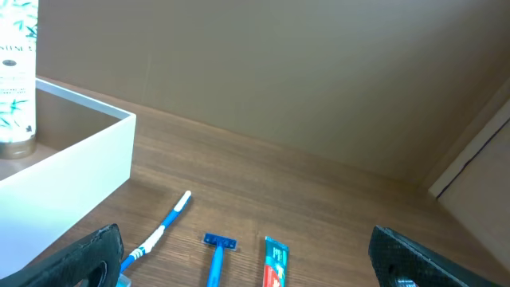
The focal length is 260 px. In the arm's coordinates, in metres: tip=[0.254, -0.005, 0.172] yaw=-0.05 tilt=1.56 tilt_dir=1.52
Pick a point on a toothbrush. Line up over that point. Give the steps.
Toothbrush: at (160, 228)
Going straight down, the gripper lands: below the image
Offset right in the image ≈ -0.060 m
Offset up in the image ≈ 0.157 m
Image right, in the arm's axes = (cos(yaw), sin(yaw)) = (cos(-0.05), sin(-0.05)) = (0.999, -0.050)
Image up, in the arm's axes = (-sin(yaw), cos(yaw)) = (0.050, 0.999)
Move = offset right × image right + offset up × image up = -0.060 × (0.999, -0.050) + 0.157 × (0.050, 0.999) = (-0.052, 0.160) m
Goal = tip + move = (0.254, -0.005) + (-0.052, 0.160) = (0.202, 0.155) m
Length of the move = √((-0.052)² + 0.160²) = 0.168 m
Lined up to begin with (within 0.02 m)? 0.168 ≥ 0.02, so no
